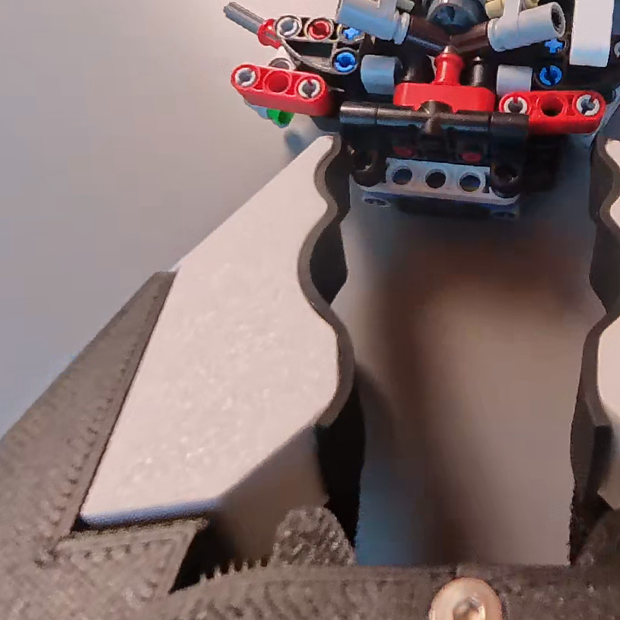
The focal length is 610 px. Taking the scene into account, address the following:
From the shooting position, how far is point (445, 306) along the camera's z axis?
150mm

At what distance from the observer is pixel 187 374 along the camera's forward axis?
0.280 ft

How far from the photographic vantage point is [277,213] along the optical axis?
108 millimetres

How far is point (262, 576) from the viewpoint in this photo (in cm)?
6.1
